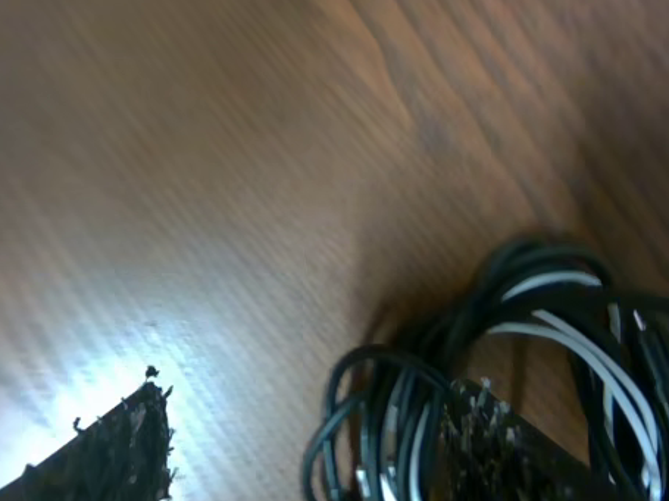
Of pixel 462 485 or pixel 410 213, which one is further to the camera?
pixel 410 213

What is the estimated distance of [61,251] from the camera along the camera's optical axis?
18.2 centimetres

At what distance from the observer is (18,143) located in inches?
7.26

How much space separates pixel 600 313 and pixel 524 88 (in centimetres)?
8.7

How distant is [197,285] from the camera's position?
181mm

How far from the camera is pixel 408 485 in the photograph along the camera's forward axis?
151 mm

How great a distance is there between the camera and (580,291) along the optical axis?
0.16m

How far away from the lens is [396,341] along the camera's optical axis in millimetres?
180

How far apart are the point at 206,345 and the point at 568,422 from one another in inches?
5.37

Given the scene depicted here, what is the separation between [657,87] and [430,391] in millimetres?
143

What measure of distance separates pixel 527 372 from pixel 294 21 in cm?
16.1

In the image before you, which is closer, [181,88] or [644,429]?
[644,429]

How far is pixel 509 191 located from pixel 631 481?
0.10 metres

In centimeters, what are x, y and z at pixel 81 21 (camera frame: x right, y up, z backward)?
(-10.4, 9.4, -18.7)

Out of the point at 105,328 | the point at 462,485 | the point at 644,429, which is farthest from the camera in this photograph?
the point at 105,328

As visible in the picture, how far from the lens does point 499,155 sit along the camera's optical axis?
0.18m

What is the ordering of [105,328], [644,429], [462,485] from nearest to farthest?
1. [462,485]
2. [644,429]
3. [105,328]

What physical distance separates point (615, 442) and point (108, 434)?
16.2cm

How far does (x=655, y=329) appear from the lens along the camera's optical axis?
16.9 cm

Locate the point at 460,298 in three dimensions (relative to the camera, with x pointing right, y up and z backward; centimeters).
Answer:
(4.7, -1.8, -18.1)

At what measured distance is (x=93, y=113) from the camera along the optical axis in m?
0.18

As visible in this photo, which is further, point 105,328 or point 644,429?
point 105,328

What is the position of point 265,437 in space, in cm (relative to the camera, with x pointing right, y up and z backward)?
(-2.6, -7.1, -17.8)
